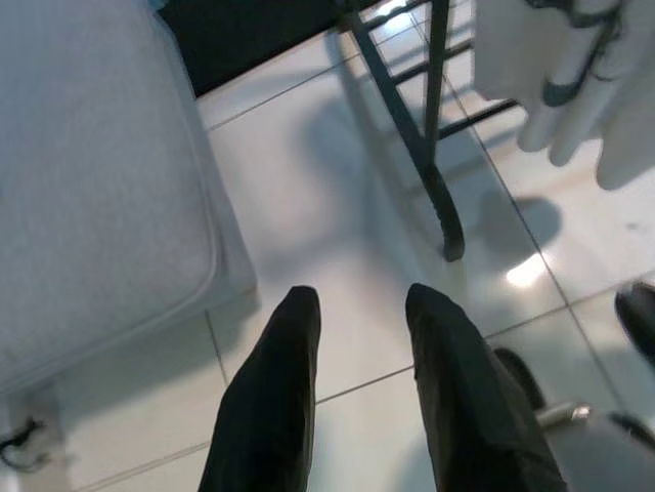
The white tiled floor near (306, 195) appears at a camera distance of 732 mm.
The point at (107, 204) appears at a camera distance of 379 mm.
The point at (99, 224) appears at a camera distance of 375 mm.
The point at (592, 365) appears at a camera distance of 561 mm.
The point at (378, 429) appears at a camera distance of 615 mm.
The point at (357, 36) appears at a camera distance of 611 mm.
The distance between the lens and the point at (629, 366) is 553 mm.
